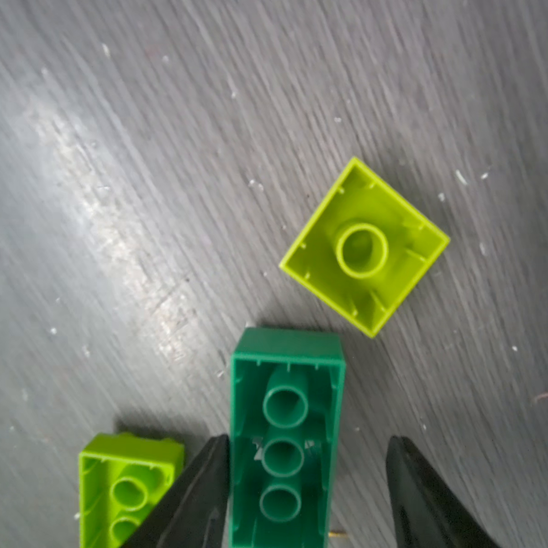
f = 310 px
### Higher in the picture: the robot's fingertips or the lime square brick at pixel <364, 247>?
The lime square brick at pixel <364, 247>

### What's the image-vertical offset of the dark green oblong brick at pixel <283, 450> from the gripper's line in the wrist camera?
Up 0.1 cm

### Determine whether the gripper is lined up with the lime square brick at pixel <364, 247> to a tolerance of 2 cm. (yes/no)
No

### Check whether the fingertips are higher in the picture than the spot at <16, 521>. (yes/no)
Yes

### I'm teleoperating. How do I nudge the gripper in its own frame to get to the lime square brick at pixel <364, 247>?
Right 1.3 cm / up 5.5 cm / forward 1.9 cm

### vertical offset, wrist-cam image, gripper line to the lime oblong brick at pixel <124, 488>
Down 2.6 cm

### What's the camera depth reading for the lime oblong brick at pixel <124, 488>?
11.1 cm

